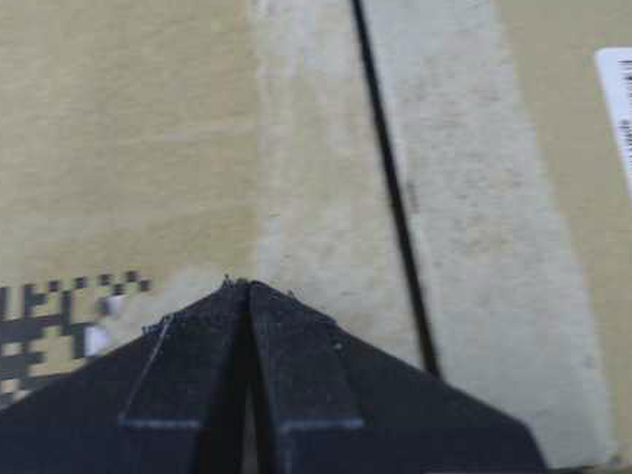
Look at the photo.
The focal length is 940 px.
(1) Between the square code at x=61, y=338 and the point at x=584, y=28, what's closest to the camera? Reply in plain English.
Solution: The square code at x=61, y=338, by the look of it.
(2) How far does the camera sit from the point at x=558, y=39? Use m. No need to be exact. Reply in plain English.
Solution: Its depth is about 0.21 metres.
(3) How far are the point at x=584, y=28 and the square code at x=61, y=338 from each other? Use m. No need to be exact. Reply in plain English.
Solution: I'd say 0.13 metres.
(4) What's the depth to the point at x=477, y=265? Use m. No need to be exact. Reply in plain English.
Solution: Depth: 0.18 metres.
